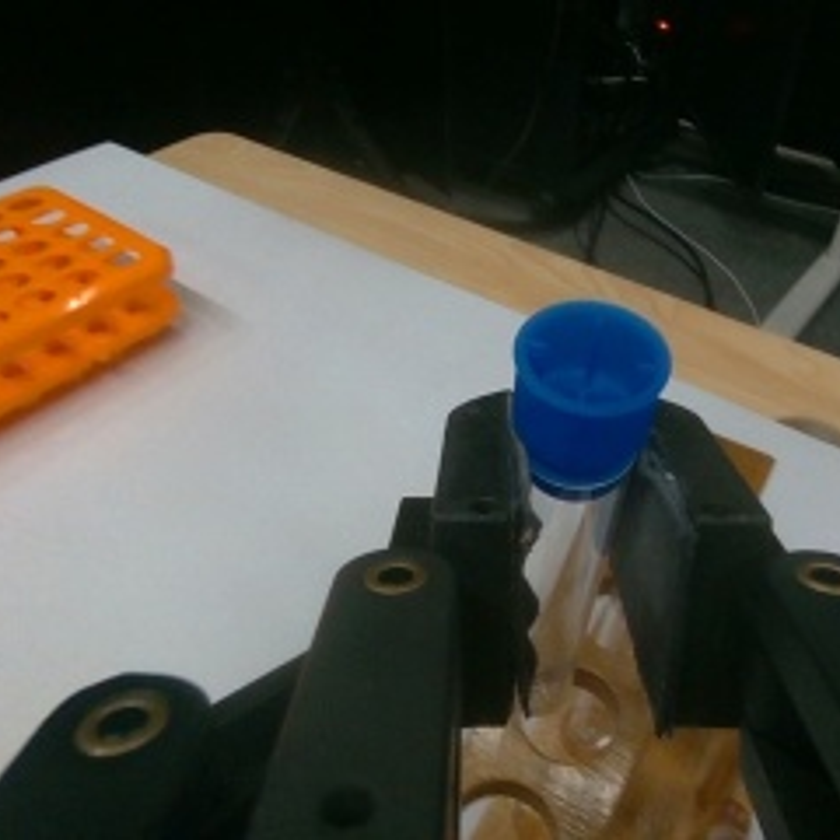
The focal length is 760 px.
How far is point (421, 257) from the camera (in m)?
0.51
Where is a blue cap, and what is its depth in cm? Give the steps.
Position in the image: (593, 393)
Edge pixels: (591, 302), (591, 495)
Size in pixels = 495 - 302 = 193 px
Physical size ≈ 1.9 cm
Distance from the camera = focal length * physical size / size in pixels = 760 * 1.9 / 193 = 7.5 cm
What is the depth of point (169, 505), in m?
0.32
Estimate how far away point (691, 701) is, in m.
0.07
